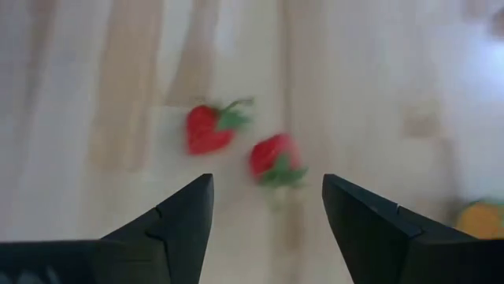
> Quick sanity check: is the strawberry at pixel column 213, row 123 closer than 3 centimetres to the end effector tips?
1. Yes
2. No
2.
